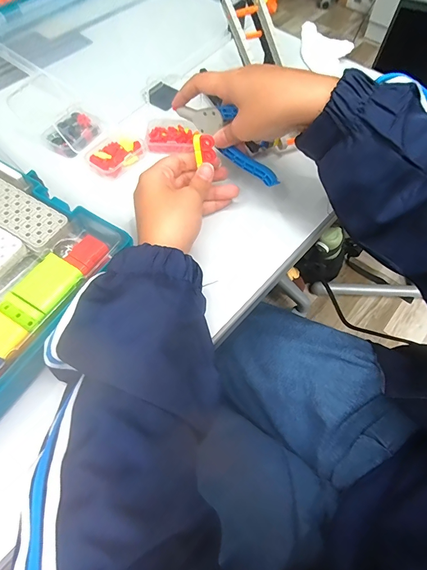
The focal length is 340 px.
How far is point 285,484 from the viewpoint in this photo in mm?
383

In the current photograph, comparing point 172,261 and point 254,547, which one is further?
point 254,547

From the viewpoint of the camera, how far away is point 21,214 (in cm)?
30.0

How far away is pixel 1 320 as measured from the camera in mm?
256

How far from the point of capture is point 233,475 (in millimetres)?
395

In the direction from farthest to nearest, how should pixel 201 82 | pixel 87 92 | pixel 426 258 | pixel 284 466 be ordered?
pixel 87 92, pixel 284 466, pixel 201 82, pixel 426 258

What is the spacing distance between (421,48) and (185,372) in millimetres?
917

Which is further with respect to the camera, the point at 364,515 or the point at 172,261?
the point at 364,515

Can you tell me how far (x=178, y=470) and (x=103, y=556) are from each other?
5.8cm

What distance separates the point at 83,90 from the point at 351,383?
49.5 centimetres

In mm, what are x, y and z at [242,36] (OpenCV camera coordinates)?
(32, -273, 379)

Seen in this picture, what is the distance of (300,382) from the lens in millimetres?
405

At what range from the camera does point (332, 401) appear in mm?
384

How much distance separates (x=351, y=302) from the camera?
100.5 cm

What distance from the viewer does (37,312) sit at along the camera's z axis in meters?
0.258

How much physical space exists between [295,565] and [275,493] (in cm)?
7.6

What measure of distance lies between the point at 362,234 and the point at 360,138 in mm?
84

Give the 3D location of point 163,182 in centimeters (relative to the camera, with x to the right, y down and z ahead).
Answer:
(-4.4, -8.9, 30.1)

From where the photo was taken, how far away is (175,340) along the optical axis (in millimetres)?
240

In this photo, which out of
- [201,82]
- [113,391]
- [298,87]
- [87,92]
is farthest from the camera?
[87,92]

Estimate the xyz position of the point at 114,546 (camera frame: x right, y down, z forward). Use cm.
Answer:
(-4.9, 13.0, 17.1)

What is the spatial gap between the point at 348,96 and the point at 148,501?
0.974 feet

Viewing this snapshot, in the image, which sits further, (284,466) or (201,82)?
(284,466)
